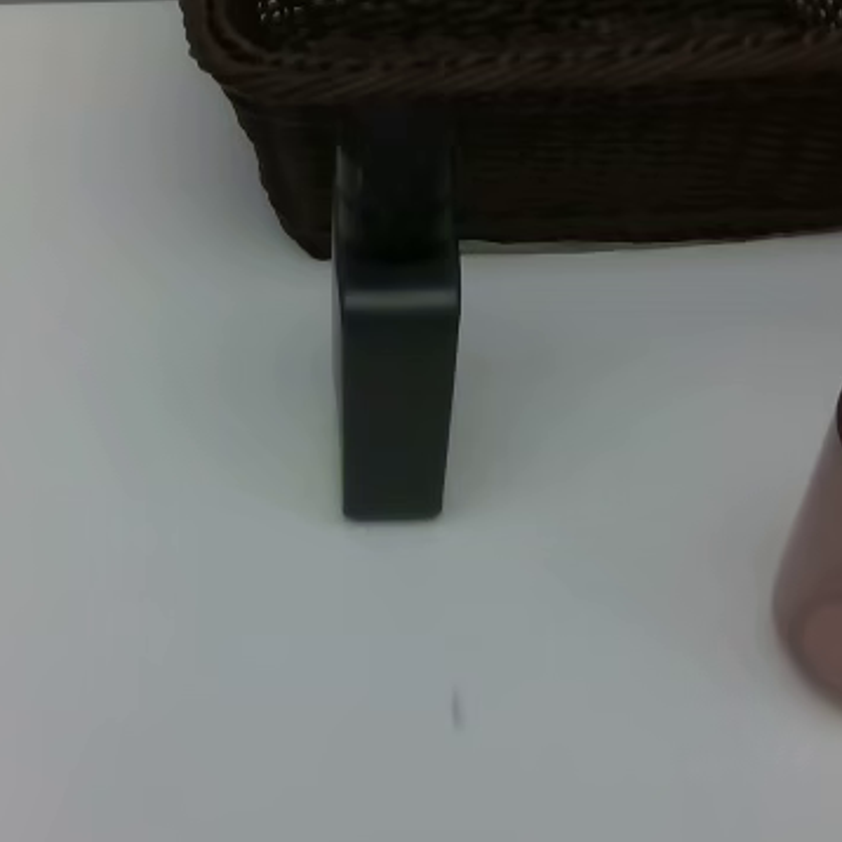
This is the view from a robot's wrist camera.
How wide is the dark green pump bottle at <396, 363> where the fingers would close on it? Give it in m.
0.034
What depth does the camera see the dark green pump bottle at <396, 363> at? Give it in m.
0.401
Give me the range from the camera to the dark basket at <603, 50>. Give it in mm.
469
